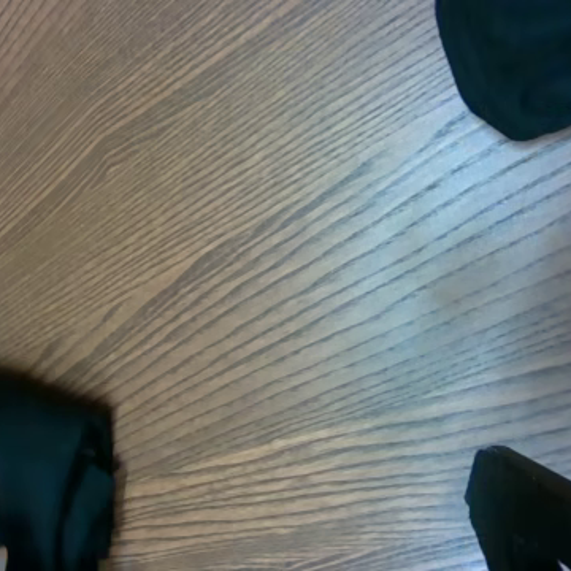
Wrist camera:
The approach-axis offset between the TCP and the black garment seen at x=552, y=57 is 13.7 centimetres.
The left/right gap between the gripper fingers and the black garment seen at x=552, y=57 measures 12.0 centimetres to the right.
